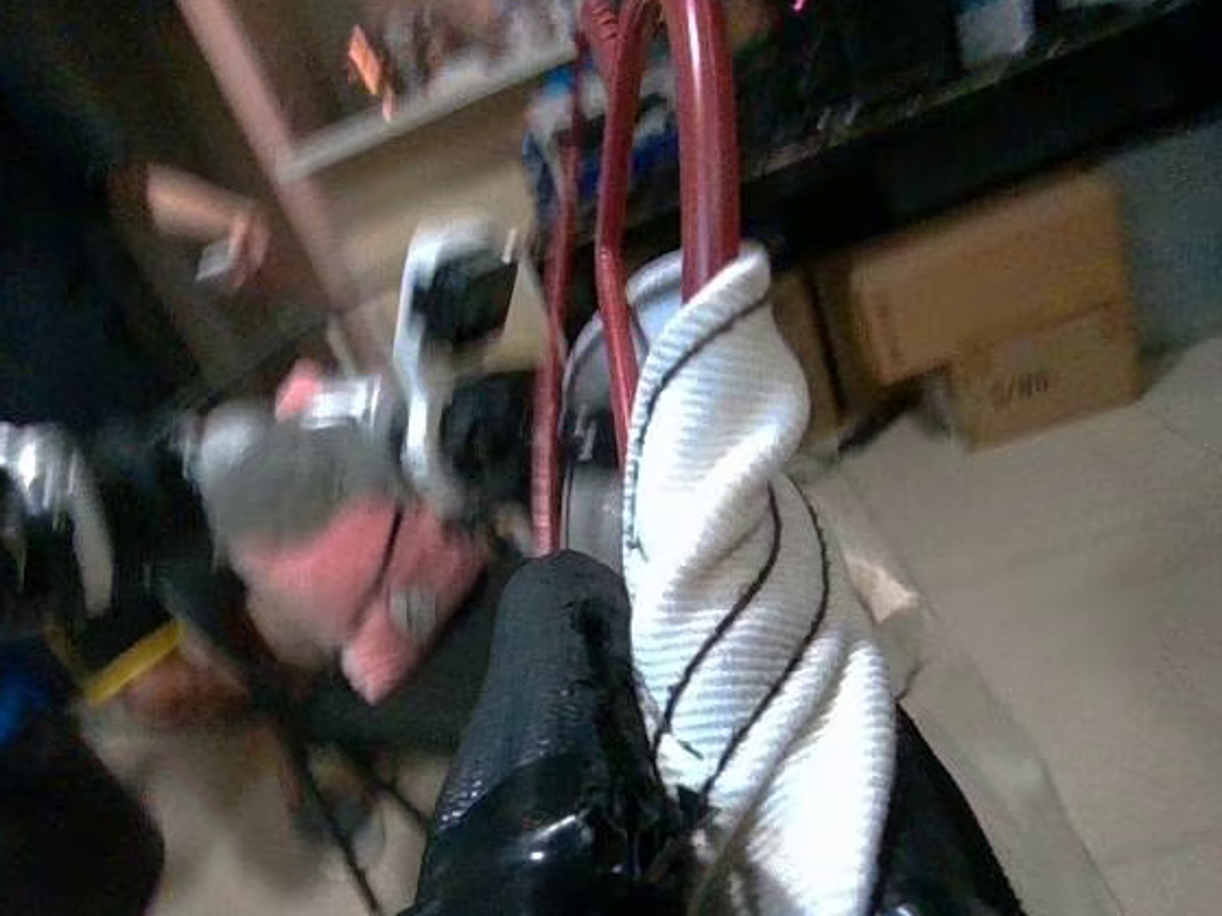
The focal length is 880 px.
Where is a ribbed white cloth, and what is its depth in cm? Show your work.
Position in the image: (759, 661)
Opposite edges: (634, 658), (869, 636)
Apparent size = sqrt((869 - 634)^2 + (658 - 636)^2) = 236 px
Actual size ≈ 1.7 cm
Depth = focal length * actual size / apparent size = 880 * 1.7 / 236 = 6.3 cm
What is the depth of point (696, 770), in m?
0.06
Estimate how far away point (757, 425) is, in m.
0.06
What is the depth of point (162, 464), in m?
0.38
